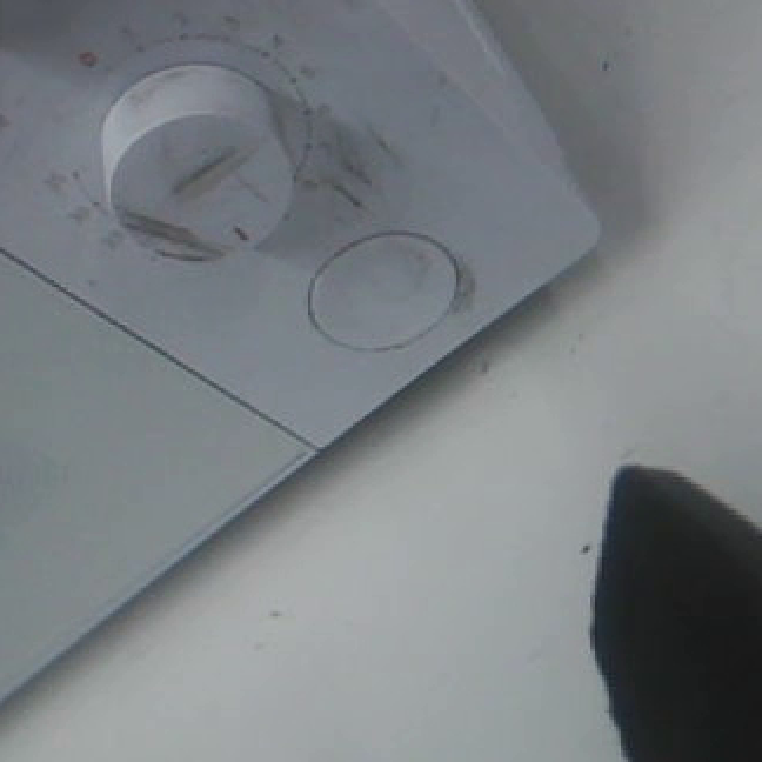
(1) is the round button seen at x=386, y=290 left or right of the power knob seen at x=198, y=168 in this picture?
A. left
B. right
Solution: B.
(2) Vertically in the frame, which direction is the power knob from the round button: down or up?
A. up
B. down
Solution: A.
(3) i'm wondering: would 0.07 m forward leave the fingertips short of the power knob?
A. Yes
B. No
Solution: A.
